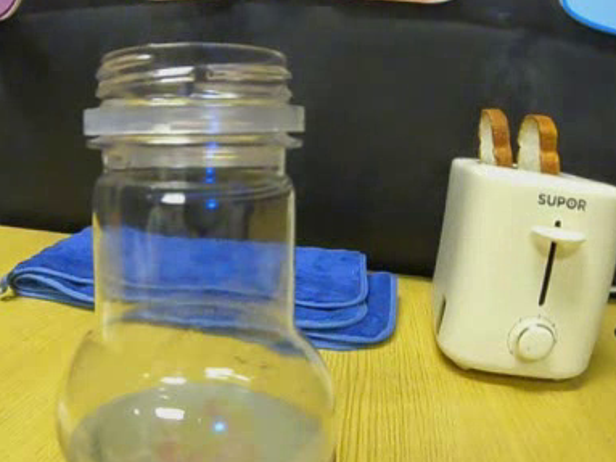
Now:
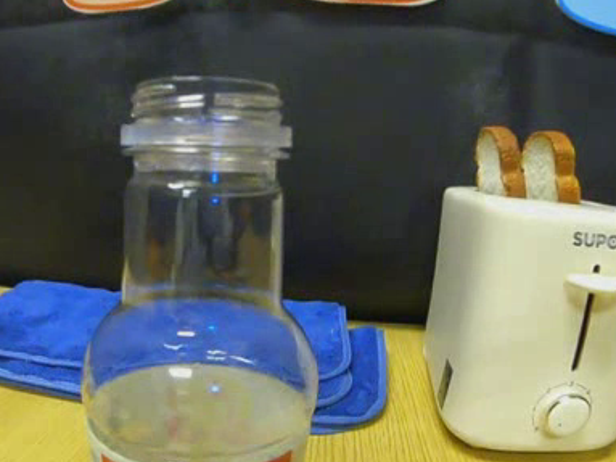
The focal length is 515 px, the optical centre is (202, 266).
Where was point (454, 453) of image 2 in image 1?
[446, 371]
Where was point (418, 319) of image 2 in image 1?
[428, 268]
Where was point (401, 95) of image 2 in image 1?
[420, 80]
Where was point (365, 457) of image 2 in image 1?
[375, 369]
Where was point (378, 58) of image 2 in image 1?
[402, 48]
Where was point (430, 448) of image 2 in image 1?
[428, 366]
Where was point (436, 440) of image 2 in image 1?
[433, 360]
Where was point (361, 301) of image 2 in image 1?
[384, 253]
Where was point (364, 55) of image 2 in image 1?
[390, 45]
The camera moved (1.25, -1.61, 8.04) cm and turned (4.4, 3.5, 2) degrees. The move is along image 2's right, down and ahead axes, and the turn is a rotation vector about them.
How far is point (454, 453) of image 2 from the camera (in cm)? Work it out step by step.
Match in image 1: (446, 371)
Lens distortion: too large to triangulate
Depth ≈ 24.3 cm
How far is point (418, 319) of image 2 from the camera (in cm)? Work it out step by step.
Match in image 1: (428, 268)
Lens distortion: too large to triangulate
Depth ≈ 43.4 cm
